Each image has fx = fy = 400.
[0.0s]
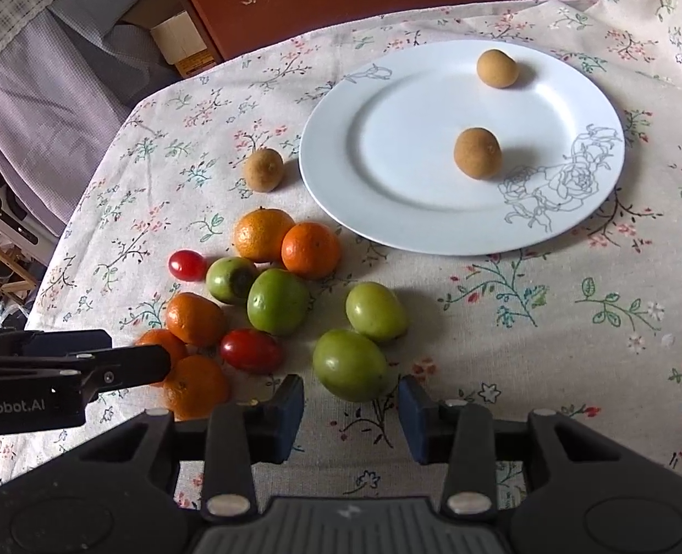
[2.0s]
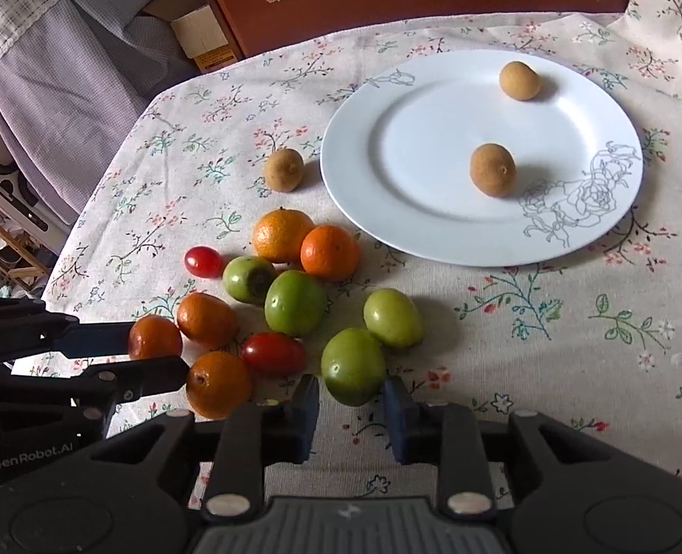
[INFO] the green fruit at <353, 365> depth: 144 mm
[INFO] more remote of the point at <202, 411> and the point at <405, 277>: the point at <405, 277>
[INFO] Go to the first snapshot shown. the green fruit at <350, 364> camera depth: 161 mm
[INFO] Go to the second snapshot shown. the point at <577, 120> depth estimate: 224 mm
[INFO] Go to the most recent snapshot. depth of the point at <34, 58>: 413 mm
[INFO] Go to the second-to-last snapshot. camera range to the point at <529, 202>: 192 mm
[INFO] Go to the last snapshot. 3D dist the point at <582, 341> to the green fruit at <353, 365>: 106 mm
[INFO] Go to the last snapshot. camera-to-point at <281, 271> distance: 223 mm
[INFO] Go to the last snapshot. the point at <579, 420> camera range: 142 mm
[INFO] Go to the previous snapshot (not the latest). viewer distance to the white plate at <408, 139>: 248 mm
